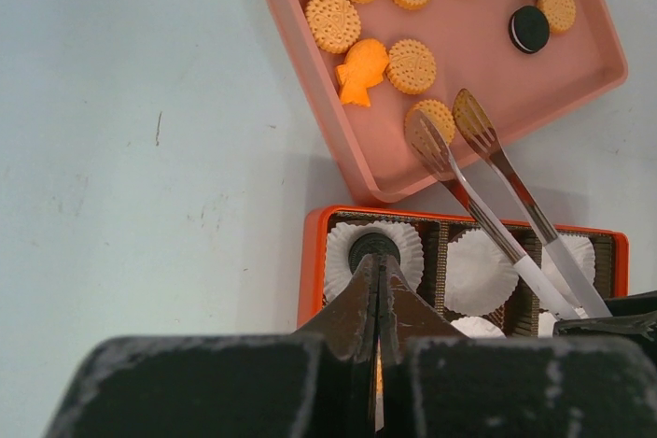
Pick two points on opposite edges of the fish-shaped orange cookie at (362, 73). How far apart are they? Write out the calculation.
Physical size ≈ 3.4 cm
Endpoints: (343, 64), (380, 82)
Apparent size = √((380 - 343)² + (82 - 64)²) = 41 px
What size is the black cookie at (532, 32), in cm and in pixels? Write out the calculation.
Physical size ≈ 4.5 cm
Endpoints: (514, 14), (544, 44)
Apparent size = √((544 - 514)² + (44 - 14)²) = 42 px
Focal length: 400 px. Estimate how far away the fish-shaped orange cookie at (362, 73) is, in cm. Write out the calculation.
Distance from the camera = focal length × physical size / apparent size = 400 × 3.4 / 41 = 33.2 cm
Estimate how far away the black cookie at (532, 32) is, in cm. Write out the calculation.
Distance from the camera = focal length × physical size / apparent size = 400 × 4.5 / 42 = 42.9 cm
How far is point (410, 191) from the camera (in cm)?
33.4
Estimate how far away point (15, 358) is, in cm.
25.9
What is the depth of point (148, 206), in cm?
29.3
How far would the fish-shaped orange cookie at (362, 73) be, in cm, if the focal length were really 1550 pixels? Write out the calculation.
Distance from the camera = focal length × physical size / apparent size = 1550 × 3.4 / 41 = 128.5 cm
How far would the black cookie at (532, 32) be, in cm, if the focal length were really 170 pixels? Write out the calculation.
Distance from the camera = focal length × physical size / apparent size = 170 × 4.5 / 42 = 18.2 cm
